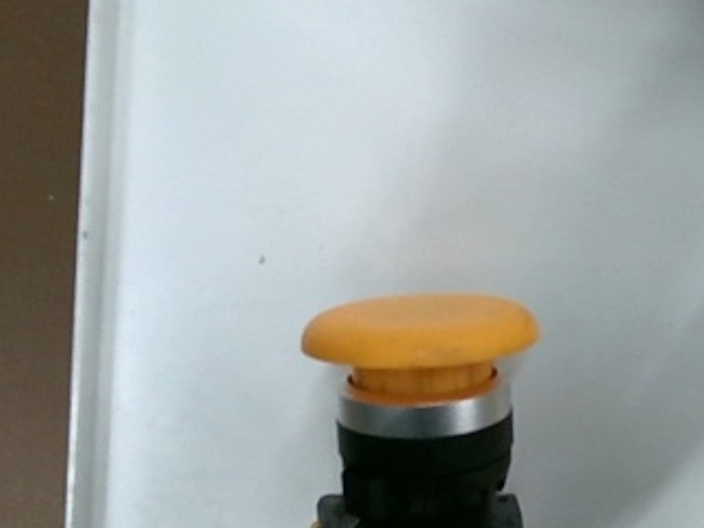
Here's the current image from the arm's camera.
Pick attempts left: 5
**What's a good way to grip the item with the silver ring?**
Hold it by the sides of its black base so the top doesn't get pressed.

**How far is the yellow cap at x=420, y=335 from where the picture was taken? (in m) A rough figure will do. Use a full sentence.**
The estimated depth of the yellow cap at x=420, y=335 from the camera is 0.13 metres.

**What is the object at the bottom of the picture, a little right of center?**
It looks like a push button with a wide, orange mushroom-shaped head.

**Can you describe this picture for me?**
An orange mushroom-shaped push button with a silver ring and a black base is seen against a plain white surface, with a brown strip along the left edge.

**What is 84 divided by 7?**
84 divided by 7 is 12.

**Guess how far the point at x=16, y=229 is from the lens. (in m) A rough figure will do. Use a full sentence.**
From the lens, the point at x=16, y=229 is about 0.41 metres away.

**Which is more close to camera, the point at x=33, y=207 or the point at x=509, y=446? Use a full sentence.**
Between the point at x=33, y=207 and the point at x=509, y=446, the one closer to the camera is the point at x=509, y=446.

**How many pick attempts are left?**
There are 5 pick attempts left.

